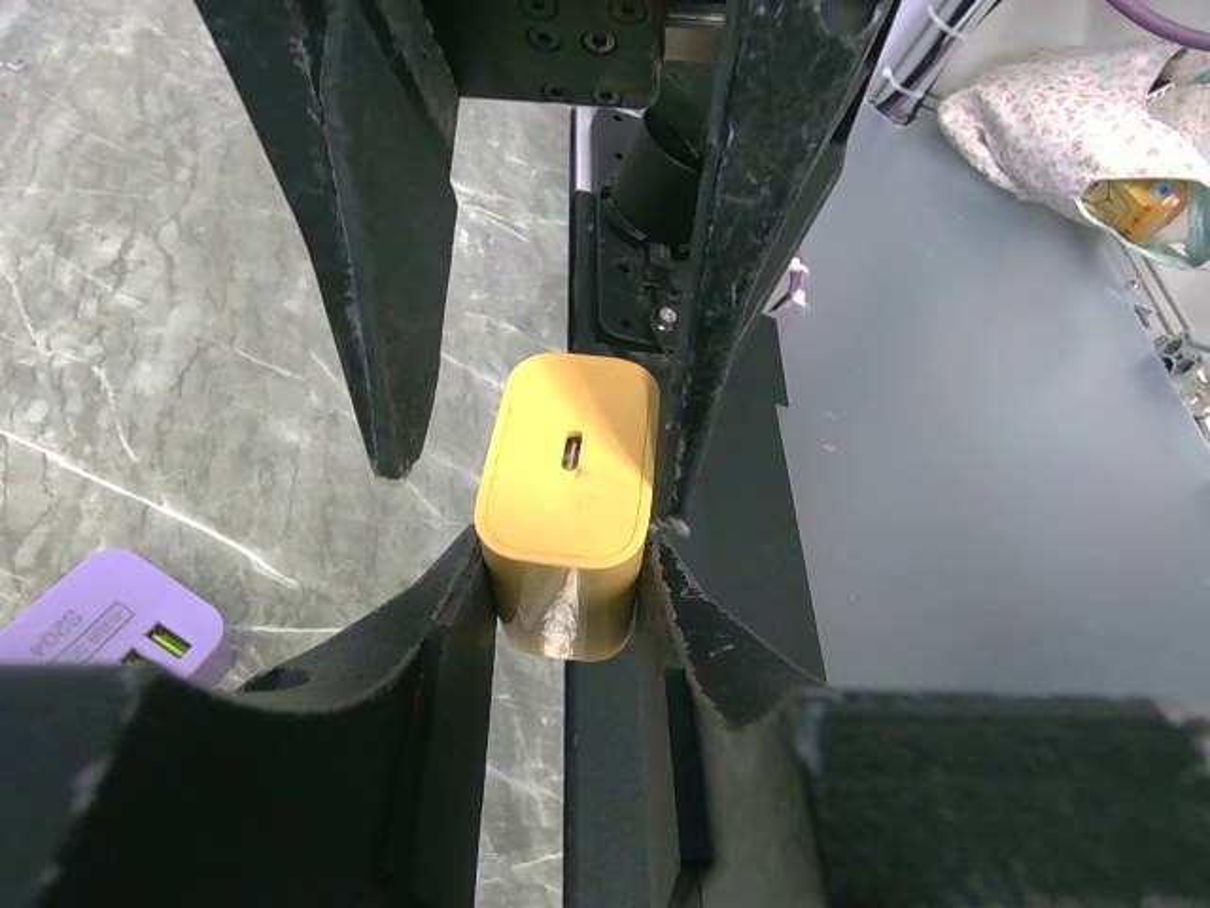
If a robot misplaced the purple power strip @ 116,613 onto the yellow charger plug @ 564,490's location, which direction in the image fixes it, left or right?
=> left
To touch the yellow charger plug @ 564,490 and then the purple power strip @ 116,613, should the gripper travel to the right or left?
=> left
